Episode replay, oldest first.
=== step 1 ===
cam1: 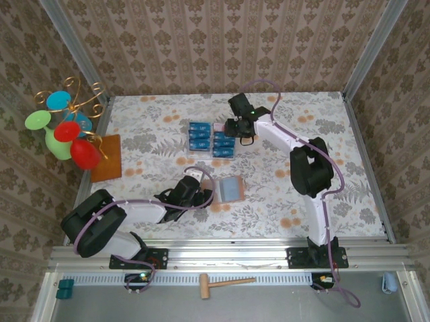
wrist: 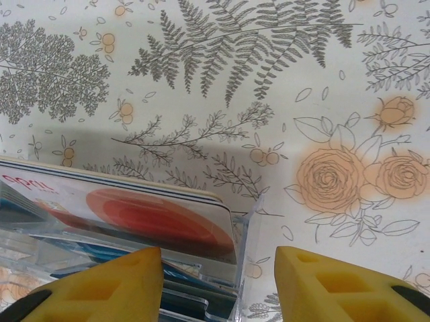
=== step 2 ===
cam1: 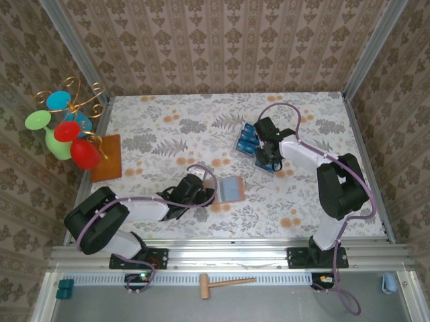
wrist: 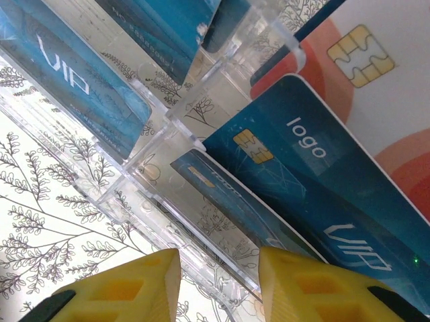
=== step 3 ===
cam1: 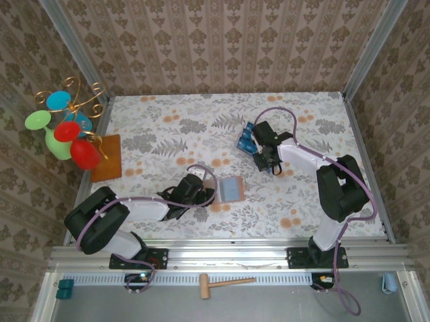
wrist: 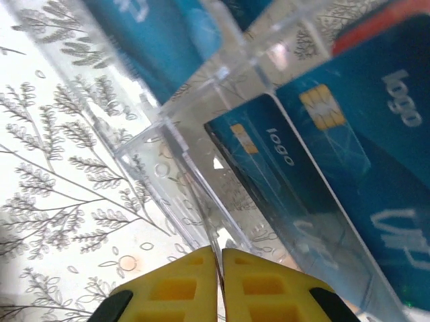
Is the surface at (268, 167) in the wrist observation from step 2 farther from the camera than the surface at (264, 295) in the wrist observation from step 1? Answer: no
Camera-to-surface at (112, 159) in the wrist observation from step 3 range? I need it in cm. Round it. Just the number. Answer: 13
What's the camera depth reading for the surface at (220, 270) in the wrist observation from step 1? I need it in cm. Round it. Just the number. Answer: 11
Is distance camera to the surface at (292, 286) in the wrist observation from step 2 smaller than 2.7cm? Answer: no
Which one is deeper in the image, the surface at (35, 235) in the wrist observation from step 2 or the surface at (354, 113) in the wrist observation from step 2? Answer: surface at (35, 235) in the wrist observation from step 2
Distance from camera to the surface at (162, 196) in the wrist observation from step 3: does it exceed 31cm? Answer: no
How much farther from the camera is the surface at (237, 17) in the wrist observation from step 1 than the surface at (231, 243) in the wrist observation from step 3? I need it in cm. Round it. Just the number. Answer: 4
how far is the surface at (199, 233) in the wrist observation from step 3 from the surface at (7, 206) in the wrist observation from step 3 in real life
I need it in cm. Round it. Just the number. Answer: 10
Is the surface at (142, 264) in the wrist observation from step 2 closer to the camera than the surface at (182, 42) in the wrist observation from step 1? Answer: yes
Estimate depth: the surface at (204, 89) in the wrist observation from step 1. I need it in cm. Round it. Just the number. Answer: 19
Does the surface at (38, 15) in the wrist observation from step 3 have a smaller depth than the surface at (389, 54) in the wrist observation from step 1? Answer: yes
